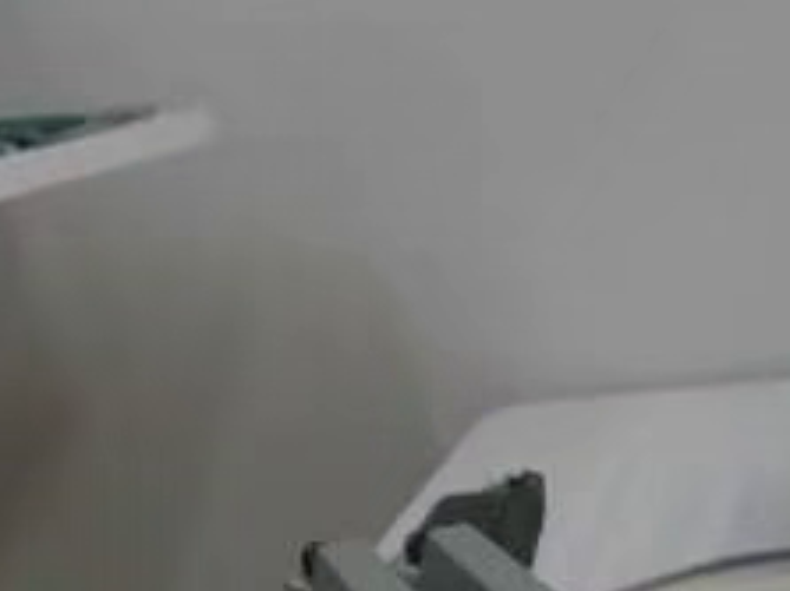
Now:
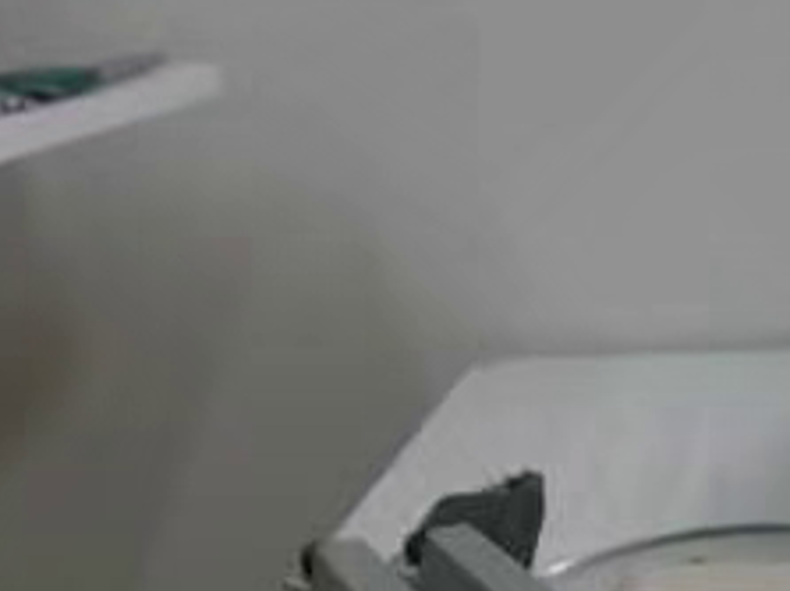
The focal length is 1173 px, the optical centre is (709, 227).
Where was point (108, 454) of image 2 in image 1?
[110, 527]
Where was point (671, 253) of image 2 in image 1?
[681, 282]
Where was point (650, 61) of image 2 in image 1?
[648, 86]
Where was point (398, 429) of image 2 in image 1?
[408, 484]
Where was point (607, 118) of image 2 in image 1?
[608, 147]
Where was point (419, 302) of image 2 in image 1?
[424, 349]
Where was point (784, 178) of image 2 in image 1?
out of view
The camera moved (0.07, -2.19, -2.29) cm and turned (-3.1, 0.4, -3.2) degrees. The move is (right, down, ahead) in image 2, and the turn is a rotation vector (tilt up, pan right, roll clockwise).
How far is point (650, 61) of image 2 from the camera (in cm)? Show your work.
In image 1: (648, 86)
Lens distortion: small
Without the rotation = (648, 86) rotated by (3.1, -0.4, 3.2) degrees = (649, 18)
Shift in y = 18 - 61 = -43 px
Pixels from centre = 18 - 227 = -209 px
Depth = (focal length × move down - pixels from centre × move ahead) / shift = (1173 × (-2.19) - (-209) × (-2.29)) / (-43) = (-2568.87 - 478.61) / (-43) = -3047.48 / (-43) = 70.9 cm
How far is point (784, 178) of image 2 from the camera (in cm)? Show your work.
In image 1: out of view, so can't triangulate
Estimated depth ≈ 72.0 cm
